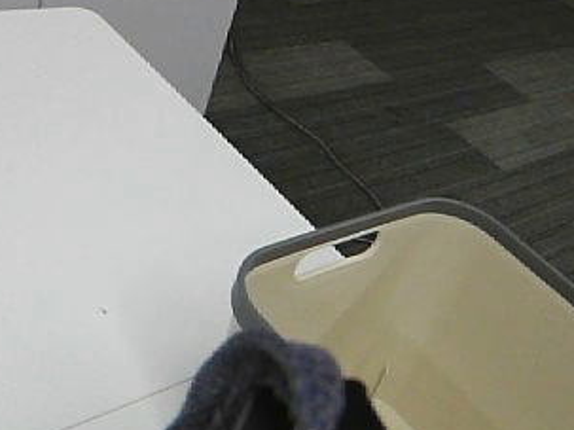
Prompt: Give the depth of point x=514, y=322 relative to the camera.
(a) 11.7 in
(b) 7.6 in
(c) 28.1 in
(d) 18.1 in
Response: c

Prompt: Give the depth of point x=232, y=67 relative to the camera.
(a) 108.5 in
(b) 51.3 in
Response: a

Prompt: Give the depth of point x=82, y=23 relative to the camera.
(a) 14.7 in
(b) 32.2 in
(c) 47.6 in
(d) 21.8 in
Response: c

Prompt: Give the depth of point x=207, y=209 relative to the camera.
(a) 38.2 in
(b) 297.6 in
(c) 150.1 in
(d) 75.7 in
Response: a

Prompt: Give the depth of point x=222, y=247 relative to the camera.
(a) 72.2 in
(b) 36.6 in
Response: b

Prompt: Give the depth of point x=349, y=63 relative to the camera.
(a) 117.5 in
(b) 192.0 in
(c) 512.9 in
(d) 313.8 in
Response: a

